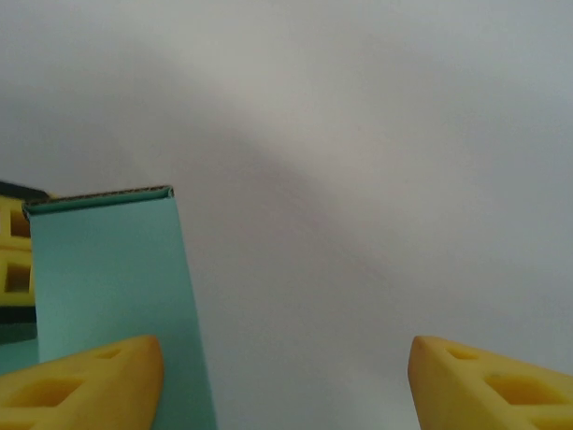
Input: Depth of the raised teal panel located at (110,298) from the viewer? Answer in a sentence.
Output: The range from the camera to the raised teal panel located at (110,298) is 9.9 centimetres.
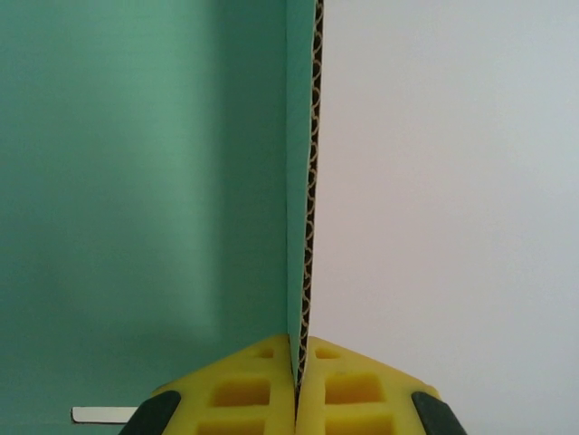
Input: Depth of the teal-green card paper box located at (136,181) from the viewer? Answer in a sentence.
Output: The range from the camera to the teal-green card paper box located at (136,181) is 9.4 centimetres.
